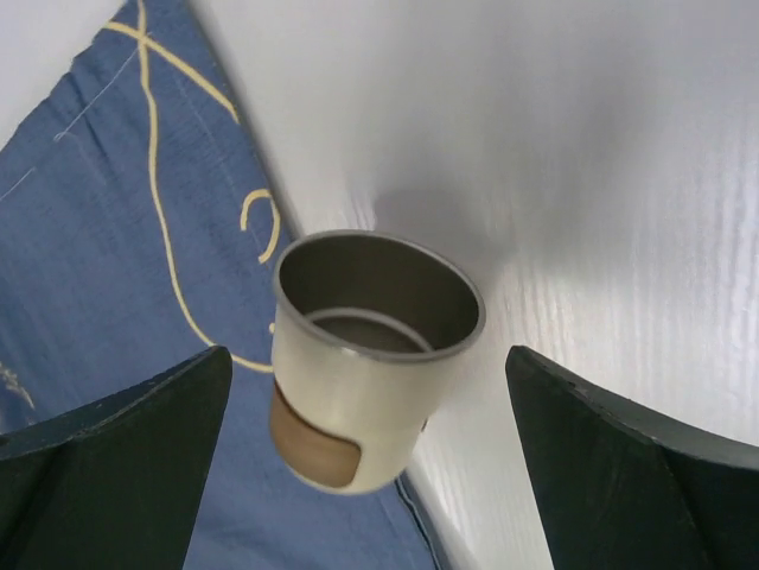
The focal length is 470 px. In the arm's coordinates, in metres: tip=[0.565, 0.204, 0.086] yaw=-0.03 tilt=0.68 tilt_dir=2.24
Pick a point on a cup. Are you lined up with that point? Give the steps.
Cup: pixel (377, 314)
Spot straight below the gripper: (367, 352)
Offset right in the picture: about -0.009 m, after correcting for the viewing angle (in raw pixels, the point is right of the landing spot)
Offset up in the picture: about 0.002 m
Picture right, in the arm's axes = (cos(yaw), sin(yaw)) = (cos(-0.03), sin(-0.03)) = (1.000, -0.030)
Picture up, in the arm's axes = (-sin(yaw), cos(yaw)) = (0.030, 1.000)
Move = offset right * picture right + offset up * picture up = -0.009 * (1.000, -0.030) + 0.002 * (0.030, 1.000) = (-0.009, 0.002) m
Goal = tip + move = (0.565, 0.204) + (-0.009, 0.002) = (0.556, 0.206) m
Distance to move = sqrt((-0.009)^2 + 0.002^2) = 0.009 m
Lined up (within 0.02 m)? 0.009 < 0.02, so yes
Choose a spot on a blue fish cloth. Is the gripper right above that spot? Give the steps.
Blue fish cloth: pixel (144, 236)
Spot straight below the gripper: (367, 352)
Offset right in the picture: about -0.177 m
Offset up in the picture: about 0.002 m
Picture right, in the arm's axes = (cos(yaw), sin(yaw)) = (cos(-0.03), sin(-0.03)) = (1.000, -0.030)
Picture up, in the arm's axes = (-sin(yaw), cos(yaw)) = (0.030, 1.000)
Move = offset right * picture right + offset up * picture up = -0.177 * (1.000, -0.030) + 0.002 * (0.030, 1.000) = (-0.177, 0.007) m
Goal = tip + move = (0.565, 0.204) + (-0.177, 0.007) = (0.388, 0.211) m
Distance to move = sqrt((-0.177)^2 + 0.007^2) = 0.177 m
Lined up (within 0.02 m)? 0.177 >= 0.02, so no
